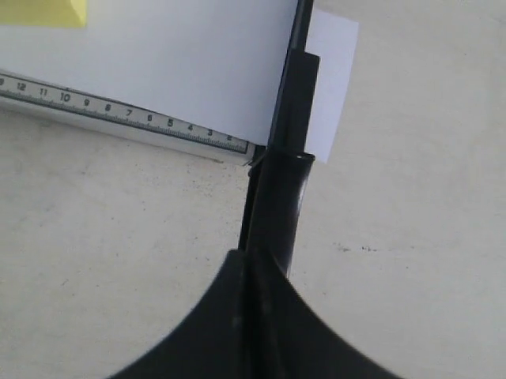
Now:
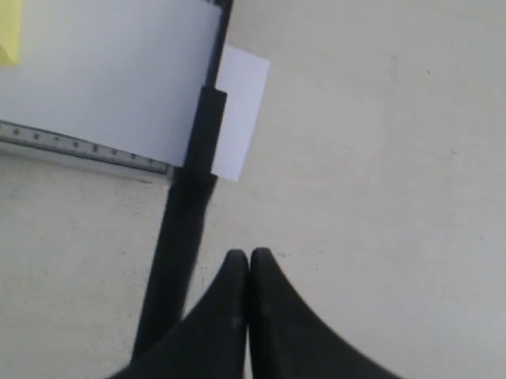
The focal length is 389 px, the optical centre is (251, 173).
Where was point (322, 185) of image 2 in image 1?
[419, 168]
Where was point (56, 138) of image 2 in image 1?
[128, 110]
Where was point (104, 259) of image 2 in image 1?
[176, 243]
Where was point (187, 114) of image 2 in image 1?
[271, 84]
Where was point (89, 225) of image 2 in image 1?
[160, 206]
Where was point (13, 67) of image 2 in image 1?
[82, 30]
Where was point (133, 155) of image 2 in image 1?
[210, 131]
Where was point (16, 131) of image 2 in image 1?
[86, 101]
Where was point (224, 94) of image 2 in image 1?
[317, 58]
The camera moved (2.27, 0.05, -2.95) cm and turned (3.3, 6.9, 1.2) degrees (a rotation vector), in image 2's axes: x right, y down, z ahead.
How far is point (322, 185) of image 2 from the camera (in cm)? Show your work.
Match in image 1: (419, 168)
Lens distortion: small
Corrected for the turn = (419, 168) rotated by (-3.3, -6.9, -1.2) degrees = (366, 187)
Disparity in x = 366 - 322 = 44 px
Pixels from centre = 366 - 251 = 115 px
Depth = (focal length × move right - pixels from centre × move ahead) / disparity = (389 × 2.27 - 115 × (-2.95)) / 44 = (883.03 - (-339.25)) / 44 = 1222.28 / 44 = 27.8 cm
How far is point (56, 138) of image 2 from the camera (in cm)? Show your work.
Match in image 1: (128, 110)
Lens distortion: small
Corrected for the turn = (128, 110) rotated by (-3.3, -6.9, -1.2) degrees = (74, 134)
Disparity in x = 74 - 56 = 18 px
Pixels from centre = 74 - 251 = -177 px
Depth = (focal length × move right - pixels from centre × move ahead) / disparity = (389 × 2.27 - (-177) × (-2.95)) / 18 = (883.03 - 522.15) / 18 = 360.88 / 18 = 20.0 cm
